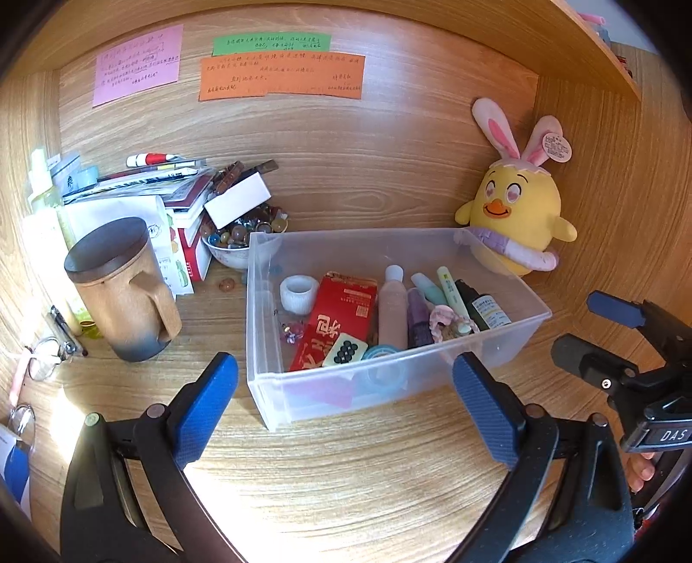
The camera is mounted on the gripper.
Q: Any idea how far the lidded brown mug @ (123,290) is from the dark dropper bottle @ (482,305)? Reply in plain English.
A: Estimated: 32.5cm.
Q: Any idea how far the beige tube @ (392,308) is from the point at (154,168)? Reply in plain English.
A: Estimated: 31.2cm.
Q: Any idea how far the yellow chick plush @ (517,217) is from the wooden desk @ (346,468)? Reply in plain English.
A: Estimated: 34.3cm.
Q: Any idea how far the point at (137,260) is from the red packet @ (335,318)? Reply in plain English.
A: Estimated: 17.8cm.
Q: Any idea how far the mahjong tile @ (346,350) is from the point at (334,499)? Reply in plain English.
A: Estimated: 11.6cm.
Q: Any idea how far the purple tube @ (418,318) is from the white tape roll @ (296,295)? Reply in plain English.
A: Estimated: 11.7cm.
